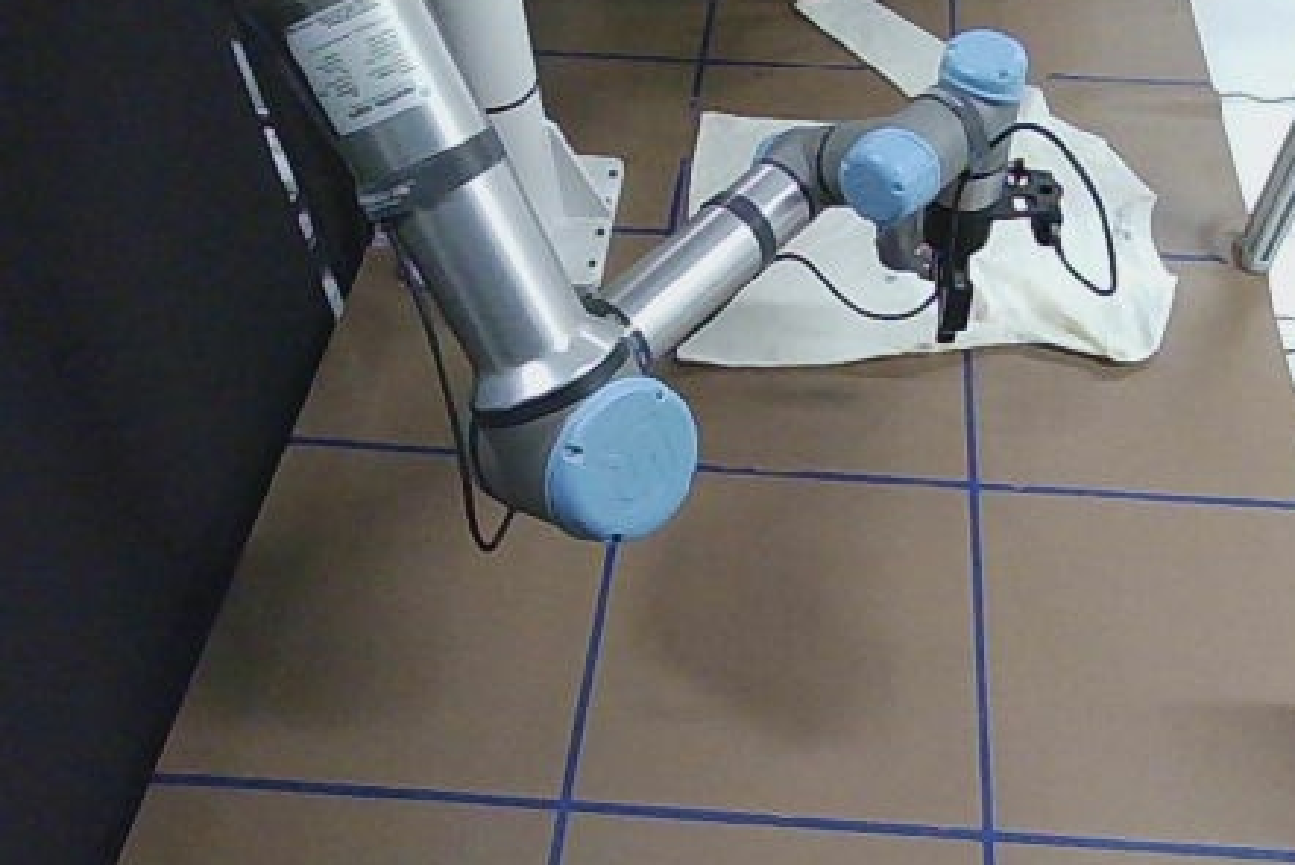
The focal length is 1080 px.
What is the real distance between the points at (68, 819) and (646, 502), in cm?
67.1
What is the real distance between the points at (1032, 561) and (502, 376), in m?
0.68
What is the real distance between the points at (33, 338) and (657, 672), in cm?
61.7
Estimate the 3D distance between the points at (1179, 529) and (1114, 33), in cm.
98.0
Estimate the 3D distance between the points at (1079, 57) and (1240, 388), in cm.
70.3
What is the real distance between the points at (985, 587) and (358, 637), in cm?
66.1
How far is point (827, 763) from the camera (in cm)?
104.8
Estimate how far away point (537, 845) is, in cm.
100.0
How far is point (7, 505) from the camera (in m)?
0.88
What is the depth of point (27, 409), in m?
0.89
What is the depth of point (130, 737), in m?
1.08
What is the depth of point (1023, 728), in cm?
106.8
